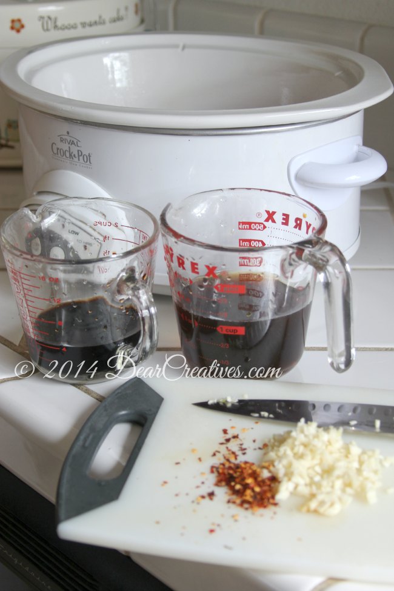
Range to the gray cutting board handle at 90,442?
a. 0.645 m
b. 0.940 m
a
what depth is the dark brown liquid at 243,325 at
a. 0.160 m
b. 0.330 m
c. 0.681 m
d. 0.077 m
c
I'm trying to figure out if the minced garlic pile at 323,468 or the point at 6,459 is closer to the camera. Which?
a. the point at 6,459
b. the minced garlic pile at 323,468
b
